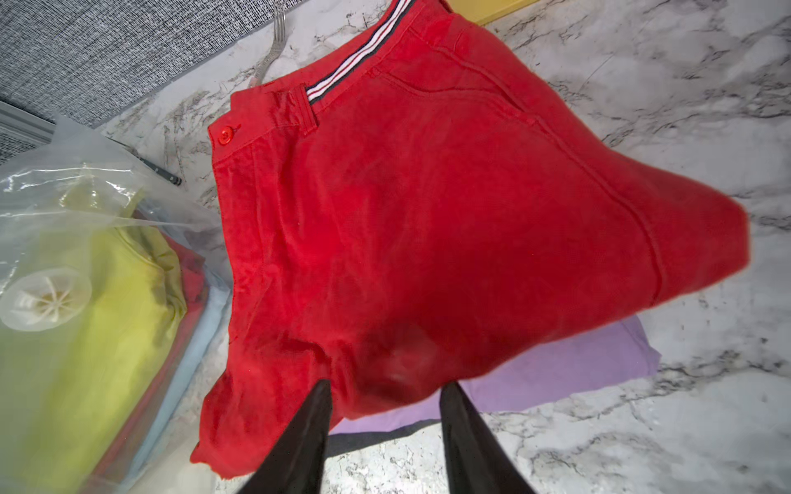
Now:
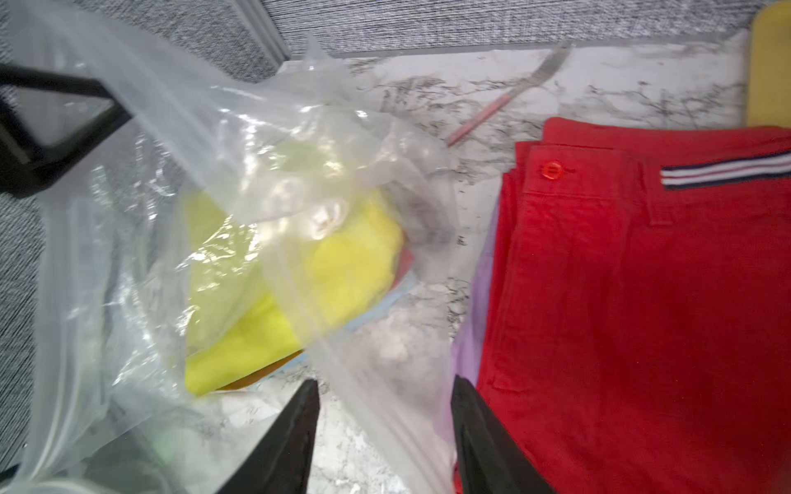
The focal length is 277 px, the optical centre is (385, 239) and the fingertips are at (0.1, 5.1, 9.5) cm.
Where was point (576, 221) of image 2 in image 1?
[252, 163]
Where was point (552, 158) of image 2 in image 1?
[223, 127]
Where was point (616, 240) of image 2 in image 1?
[279, 161]
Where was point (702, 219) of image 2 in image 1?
[338, 114]
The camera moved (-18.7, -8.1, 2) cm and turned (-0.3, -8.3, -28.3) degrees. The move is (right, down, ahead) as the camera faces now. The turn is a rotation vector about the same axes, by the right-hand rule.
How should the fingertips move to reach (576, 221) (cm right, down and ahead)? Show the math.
Match in image 1: (252, 163)
Lens distortion: small
Corrected for the turn = (252, 163) rotated by (0.3, 8.3, 28.3) degrees = (346, 123)
Disparity in x = 346 - 576 = -230 px
Pixels from centre = 346 - 385 = -39 px
Depth = (focal length * move right - pixels from centre * move ahead) / disparity = (277 * (-18.7) - (-39) * 2) / (-230) = (-5179.9 - (-78)) / (-230) = -5101.9 / (-230) = 22.2 cm
Right of the camera = (x - centre x) * depth / focal length = (576 - 385) * 22.2 / 277 = 15.3 cm
Down from the camera = (y - centre y) * depth / focal length = (221 - 239) * 22.2 / 277 = -1.4 cm
From the fingertips = (right, down, depth) - fingertips = (15.3, -1.4, 22.2) - (0.1, 5.1, 9.5) = (15.2, -6.5, 12.7) cm
Would the fingertips close on that exact spot? no
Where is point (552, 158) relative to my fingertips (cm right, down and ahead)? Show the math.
Match in image 1: (223, 127)
Lens distortion: small
Corrected for the turn = (223, 127) rotated by (0.3, 8.3, 28.3) degrees = (338, 81)
Disparity in x = 338 - 552 = -214 px
Pixels from centre = 338 - 385 = -47 px
Depth = (focal length * move right - pixels from centre * move ahead) / disparity = (277 * (-18.7) - (-47) * 2) / (-214) = (-5179.9 - (-94)) / (-214) = -5085.9 / (-214) = 23.8 cm
Right of the camera: about 14.4 cm
Down from the camera: about -6.5 cm
From the fingertips = (right, down, depth) - fingertips = (14.4, -6.5, 23.8) - (0.1, 5.1, 9.5) = (14.3, -11.6, 14.3) cm
Would the fingertips close on that exact spot? no
